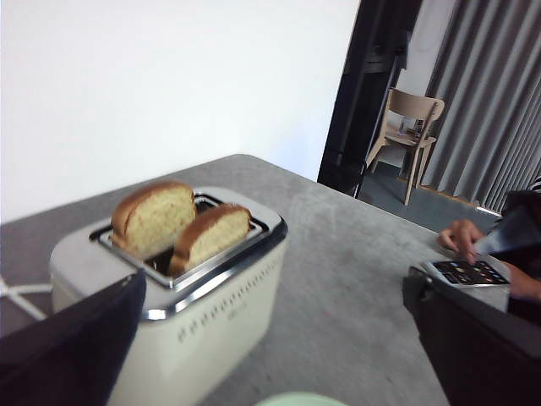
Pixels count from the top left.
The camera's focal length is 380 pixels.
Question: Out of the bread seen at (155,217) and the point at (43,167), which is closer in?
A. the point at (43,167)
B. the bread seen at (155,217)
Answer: B. the bread seen at (155,217)

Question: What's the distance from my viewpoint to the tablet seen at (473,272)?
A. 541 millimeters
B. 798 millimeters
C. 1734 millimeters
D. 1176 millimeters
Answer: B. 798 millimeters

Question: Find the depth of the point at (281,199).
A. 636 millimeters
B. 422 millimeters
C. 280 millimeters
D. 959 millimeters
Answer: D. 959 millimeters

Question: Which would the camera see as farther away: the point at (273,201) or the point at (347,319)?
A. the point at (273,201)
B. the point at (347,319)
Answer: A. the point at (273,201)

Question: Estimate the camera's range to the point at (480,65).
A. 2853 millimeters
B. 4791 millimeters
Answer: A. 2853 millimeters

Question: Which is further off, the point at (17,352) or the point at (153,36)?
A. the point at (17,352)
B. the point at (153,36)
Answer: B. the point at (153,36)

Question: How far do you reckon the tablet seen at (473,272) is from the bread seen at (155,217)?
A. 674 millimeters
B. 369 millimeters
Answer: A. 674 millimeters

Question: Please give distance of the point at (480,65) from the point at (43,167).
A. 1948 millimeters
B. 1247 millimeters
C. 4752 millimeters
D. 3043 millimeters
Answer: D. 3043 millimeters

